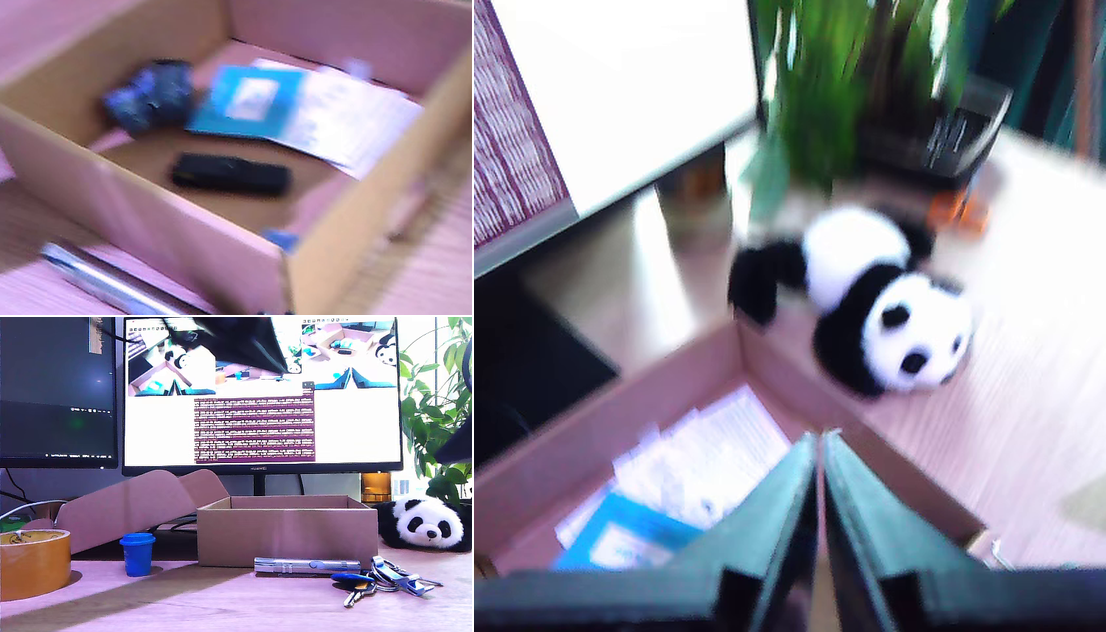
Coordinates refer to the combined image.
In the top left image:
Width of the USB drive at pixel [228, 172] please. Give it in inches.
Something like 0.9in.

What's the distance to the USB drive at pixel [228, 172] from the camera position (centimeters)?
Estimated at 33.7cm.

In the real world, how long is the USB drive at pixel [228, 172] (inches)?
That's around 2.8in.

